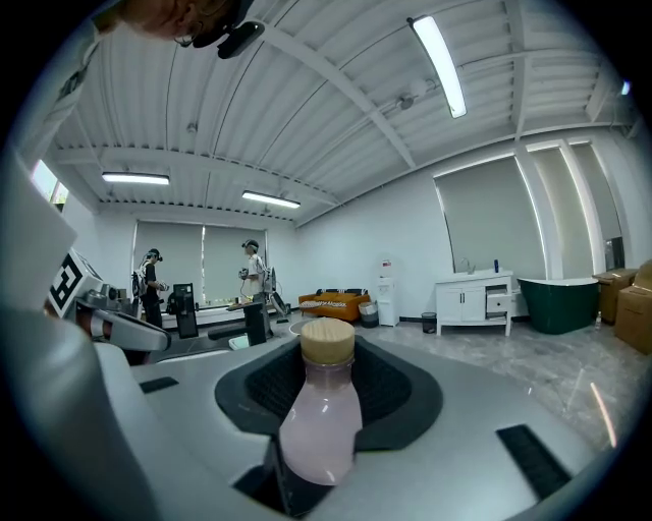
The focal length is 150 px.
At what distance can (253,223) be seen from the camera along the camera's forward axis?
4145mm

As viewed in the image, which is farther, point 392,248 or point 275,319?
point 275,319

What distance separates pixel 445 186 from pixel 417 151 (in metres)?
0.799

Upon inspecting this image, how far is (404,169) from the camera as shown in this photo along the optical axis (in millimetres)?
2395

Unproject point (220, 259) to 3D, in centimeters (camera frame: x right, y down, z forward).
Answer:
(-284.9, -4.1, 355.9)

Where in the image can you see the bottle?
[319, 417]

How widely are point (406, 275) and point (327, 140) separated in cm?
262.5

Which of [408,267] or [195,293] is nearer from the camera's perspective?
[408,267]

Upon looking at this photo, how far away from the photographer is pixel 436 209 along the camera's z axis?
229.1 cm

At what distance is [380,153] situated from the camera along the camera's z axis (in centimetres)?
219.9

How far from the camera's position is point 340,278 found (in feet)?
12.578

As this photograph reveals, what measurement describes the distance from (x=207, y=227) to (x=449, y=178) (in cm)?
550.3

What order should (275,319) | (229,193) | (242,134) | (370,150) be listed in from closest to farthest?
1. (242,134)
2. (370,150)
3. (229,193)
4. (275,319)

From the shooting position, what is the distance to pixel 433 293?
2.322 m

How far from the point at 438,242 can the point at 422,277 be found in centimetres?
66.8

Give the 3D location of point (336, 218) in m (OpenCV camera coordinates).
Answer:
(0.213, -1.137, 3.925)

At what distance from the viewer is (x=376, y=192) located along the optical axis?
10.170 feet

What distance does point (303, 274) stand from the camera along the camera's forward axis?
489.6cm
